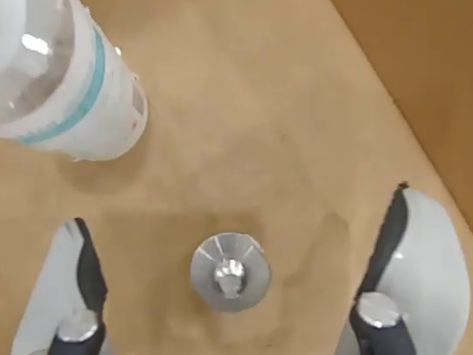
Question: Camera distance of the small metal disc at pixel (229, 271) in centimetres? Roughly is fine. Don't use digits.
Answer: twelve centimetres

Question: Would you mind estimating how wide the small metal disc at pixel (229, 271) is in centimetres? Roughly is fine. Don't use digits.
Answer: two centimetres

